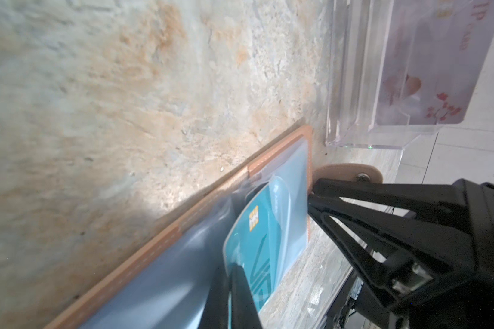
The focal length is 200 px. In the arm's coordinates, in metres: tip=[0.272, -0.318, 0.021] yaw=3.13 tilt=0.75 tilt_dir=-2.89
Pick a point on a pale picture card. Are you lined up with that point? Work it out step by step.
Pale picture card: at (449, 46)
Where the gripper would land, going straight down: (220, 264)
Gap right in the picture ≈ 0.156 m
Gap up in the picture ≈ 0.103 m
Picture right, in the arm's axes = (cos(yaw), sin(yaw)) = (cos(3.13), sin(3.13)) = (-1.000, 0.012)
Picture up, in the arm's axes = (-sin(yaw), cos(yaw)) = (-0.012, -1.000)
Move = gap right × picture right + gap up × picture up = 0.156 × (-1.000, 0.012) + 0.103 × (-0.012, -1.000) = (-0.157, -0.101) m
New position = tip + move = (0.272, -0.318) + (-0.157, -0.101) = (0.115, -0.419) m
Distance to move = √((-0.157)² + (-0.101)²) = 0.187 m
Lined up (within 0.02 m)? 0.187 ≥ 0.02, so no
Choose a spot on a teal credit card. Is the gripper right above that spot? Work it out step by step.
Teal credit card: at (258, 242)
Where the gripper would land, going straight down: (220, 264)
Gap right in the picture ≈ 0.026 m
Gap up in the picture ≈ -0.001 m
Picture right, in the arm's axes = (cos(yaw), sin(yaw)) = (cos(3.13), sin(3.13)) = (-1.000, 0.012)
Picture up, in the arm's axes = (-sin(yaw), cos(yaw)) = (-0.012, -1.000)
Move = gap right × picture right + gap up × picture up = 0.026 × (-1.000, 0.012) + (-0.001) × (-0.012, -1.000) = (-0.026, 0.001) m
New position = tip + move = (0.272, -0.318) + (-0.026, 0.001) = (0.246, -0.317) m
Distance to move = √((-0.026)² + 0.001²) = 0.026 m
Lined up (within 0.02 m)? 0.026 ≥ 0.02, so no
